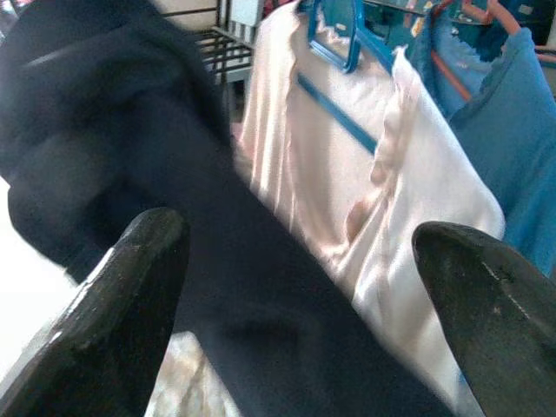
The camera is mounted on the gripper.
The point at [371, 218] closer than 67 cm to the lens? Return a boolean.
True
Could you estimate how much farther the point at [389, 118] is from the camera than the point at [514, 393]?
19.2 cm.
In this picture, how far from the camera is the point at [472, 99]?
31.1 cm.
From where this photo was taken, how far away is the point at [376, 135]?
29.3 cm.
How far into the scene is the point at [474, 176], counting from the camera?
23.6 cm.
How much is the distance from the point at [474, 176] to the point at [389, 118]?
7.1 cm.
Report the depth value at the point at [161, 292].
7.6 cm.
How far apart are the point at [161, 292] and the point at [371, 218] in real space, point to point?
25.2 cm.
